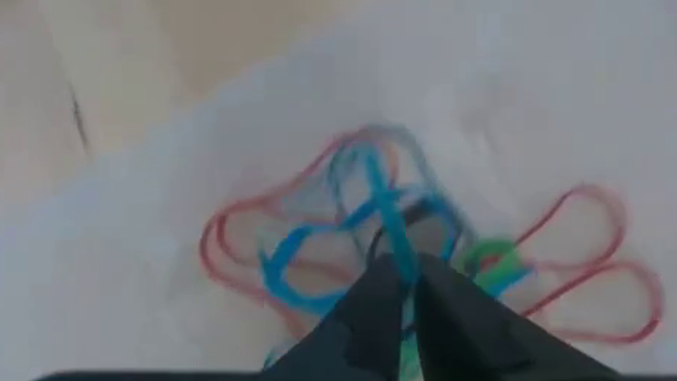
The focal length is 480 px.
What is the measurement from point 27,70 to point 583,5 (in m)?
0.24

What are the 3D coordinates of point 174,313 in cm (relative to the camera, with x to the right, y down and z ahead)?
(-6.7, 5.0, 19.6)

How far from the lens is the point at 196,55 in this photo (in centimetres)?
20.8

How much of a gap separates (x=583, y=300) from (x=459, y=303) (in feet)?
0.39

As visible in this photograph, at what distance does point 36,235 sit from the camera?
8.25 inches

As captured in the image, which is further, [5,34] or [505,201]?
[5,34]

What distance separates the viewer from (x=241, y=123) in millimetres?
202

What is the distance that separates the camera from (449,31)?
194 mm

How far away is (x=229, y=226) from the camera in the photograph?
196mm

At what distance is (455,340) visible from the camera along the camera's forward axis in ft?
0.24

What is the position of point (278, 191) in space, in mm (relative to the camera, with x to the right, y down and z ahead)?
(-24, 0, 195)

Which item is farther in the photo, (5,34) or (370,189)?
(5,34)

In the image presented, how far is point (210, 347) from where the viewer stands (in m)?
0.19

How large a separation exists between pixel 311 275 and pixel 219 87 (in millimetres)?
88

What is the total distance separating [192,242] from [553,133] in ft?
0.49

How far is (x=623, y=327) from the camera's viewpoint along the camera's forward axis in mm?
170
